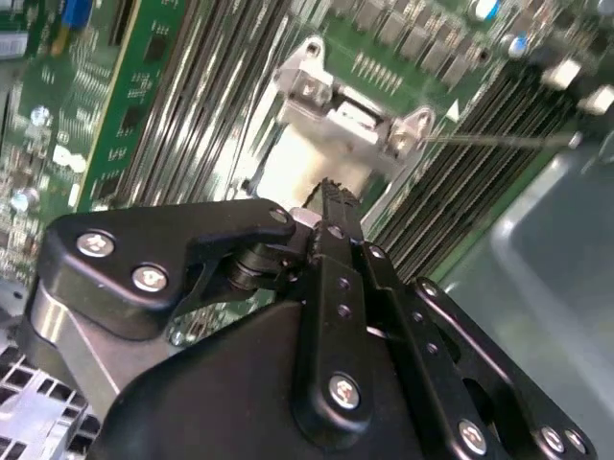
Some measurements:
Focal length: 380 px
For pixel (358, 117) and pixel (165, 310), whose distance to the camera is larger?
pixel (358, 117)
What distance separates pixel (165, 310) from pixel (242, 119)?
roughly 11.7 centimeters
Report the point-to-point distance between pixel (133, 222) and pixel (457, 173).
roughly 14.6 centimeters
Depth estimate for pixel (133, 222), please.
roughly 7.9 centimeters
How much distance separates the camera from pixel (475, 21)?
roughly 14.7 centimeters
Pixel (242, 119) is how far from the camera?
roughly 16.6 centimeters
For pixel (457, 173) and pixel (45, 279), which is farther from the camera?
pixel (457, 173)
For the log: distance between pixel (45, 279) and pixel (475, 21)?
roughly 16.5 centimeters
